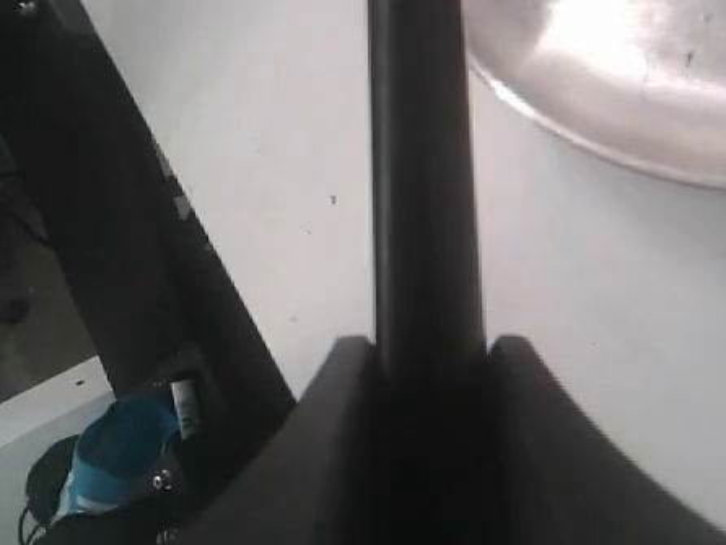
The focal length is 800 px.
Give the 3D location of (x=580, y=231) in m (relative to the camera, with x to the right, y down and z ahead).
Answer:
(0.065, -0.012, 0.237)

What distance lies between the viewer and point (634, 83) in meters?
0.21

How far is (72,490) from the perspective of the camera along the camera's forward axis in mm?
497

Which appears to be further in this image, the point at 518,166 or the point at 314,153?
the point at 314,153

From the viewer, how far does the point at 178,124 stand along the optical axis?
1.253ft

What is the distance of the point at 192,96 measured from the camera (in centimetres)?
37.1

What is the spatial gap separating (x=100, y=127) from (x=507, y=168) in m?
0.28

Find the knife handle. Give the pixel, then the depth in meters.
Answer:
(425, 163), 0.112 meters

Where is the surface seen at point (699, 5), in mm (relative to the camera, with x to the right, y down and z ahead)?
(88, -70, 203)

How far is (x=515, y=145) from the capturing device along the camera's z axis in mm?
250

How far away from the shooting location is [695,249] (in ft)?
0.70

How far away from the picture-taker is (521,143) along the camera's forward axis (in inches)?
9.78

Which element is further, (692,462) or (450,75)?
(692,462)

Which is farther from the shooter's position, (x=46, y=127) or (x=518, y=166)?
(x=46, y=127)

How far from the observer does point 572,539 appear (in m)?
0.07

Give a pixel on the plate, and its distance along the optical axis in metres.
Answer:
(708, 49), 0.202 metres

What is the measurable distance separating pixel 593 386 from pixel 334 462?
0.553 feet

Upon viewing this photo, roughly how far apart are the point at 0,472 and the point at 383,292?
60.7cm

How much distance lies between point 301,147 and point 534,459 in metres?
0.25
